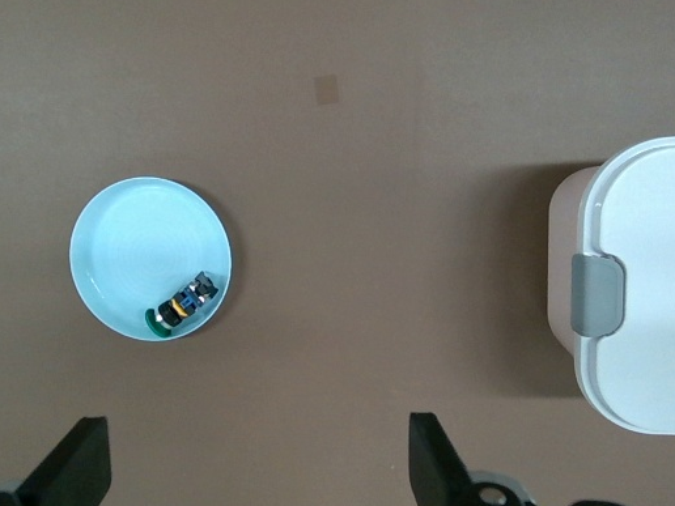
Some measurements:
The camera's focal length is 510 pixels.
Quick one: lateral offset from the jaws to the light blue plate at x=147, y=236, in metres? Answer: 0.158 metres to the left
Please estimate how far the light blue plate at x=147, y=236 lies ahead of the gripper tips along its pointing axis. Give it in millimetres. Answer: 416 millimetres
